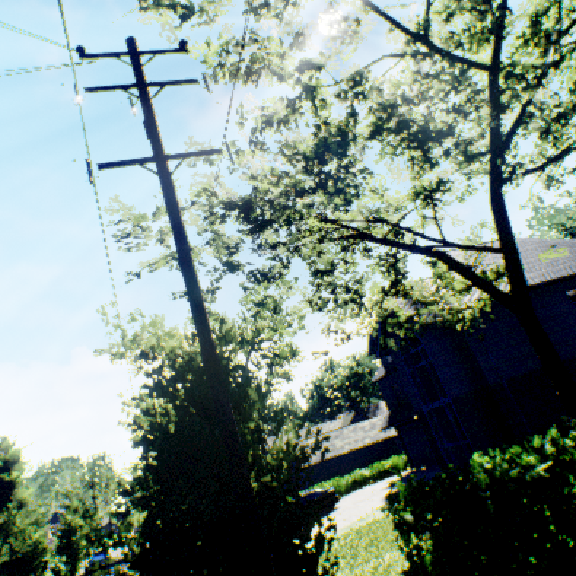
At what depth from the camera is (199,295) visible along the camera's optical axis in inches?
263

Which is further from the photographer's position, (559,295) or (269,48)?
(559,295)

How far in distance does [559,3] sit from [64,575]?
65.8m

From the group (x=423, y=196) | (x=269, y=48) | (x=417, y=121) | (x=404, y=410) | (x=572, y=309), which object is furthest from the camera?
(x=404, y=410)

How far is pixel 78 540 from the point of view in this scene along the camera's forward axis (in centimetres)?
4844

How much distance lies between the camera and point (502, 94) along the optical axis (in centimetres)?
1046

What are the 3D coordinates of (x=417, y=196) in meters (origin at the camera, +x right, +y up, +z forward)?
(3.75, 2.77, 13.66)

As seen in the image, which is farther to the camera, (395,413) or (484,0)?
(395,413)

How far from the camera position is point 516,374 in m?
21.0

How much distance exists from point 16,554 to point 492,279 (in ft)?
109

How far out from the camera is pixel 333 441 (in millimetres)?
51738

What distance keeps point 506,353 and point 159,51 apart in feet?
62.1

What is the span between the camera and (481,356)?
20.9 metres

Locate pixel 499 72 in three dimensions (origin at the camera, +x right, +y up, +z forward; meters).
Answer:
(4.55, 4.71, 9.86)

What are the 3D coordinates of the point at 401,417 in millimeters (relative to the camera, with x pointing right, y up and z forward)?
(8186, -9181, 36448)

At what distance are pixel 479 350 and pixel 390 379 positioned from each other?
18516 mm

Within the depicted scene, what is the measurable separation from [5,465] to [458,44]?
53.2 metres

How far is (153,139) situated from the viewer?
24.8 ft

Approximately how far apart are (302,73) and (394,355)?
17.6m

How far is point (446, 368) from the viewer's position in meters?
21.0

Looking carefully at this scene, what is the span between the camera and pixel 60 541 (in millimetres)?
47761

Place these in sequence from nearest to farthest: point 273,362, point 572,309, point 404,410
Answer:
1. point 572,309
2. point 404,410
3. point 273,362

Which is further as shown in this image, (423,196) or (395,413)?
(395,413)
